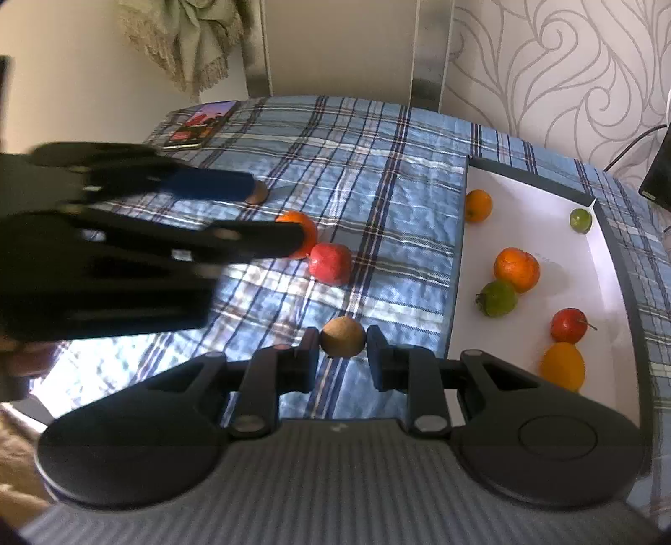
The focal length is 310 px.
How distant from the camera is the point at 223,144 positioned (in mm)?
398

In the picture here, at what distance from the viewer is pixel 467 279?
239 mm

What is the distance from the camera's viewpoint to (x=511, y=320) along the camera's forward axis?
0.21 m

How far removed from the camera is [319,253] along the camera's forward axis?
8.98 inches

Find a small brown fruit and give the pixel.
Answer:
(343,342)

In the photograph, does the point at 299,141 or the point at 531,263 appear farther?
the point at 299,141

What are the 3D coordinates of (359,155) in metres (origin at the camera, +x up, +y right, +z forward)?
(0.126, 0.023, 0.370)

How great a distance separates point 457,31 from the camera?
41.0 centimetres

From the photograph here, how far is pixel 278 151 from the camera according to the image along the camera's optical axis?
14.89 inches

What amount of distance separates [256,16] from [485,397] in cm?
64.0

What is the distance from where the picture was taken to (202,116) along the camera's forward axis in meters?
0.46

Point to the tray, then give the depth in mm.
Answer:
[537, 210], 299 mm

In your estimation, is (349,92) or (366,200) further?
(349,92)

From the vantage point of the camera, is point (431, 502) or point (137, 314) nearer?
point (431, 502)

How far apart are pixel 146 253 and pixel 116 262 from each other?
1.2cm

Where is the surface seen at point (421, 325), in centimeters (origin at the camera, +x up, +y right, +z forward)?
(-4.9, 5.9, 21.7)

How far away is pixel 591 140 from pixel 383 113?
44.3 centimetres

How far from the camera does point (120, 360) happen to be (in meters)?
0.18

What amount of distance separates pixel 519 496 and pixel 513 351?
19.3 centimetres
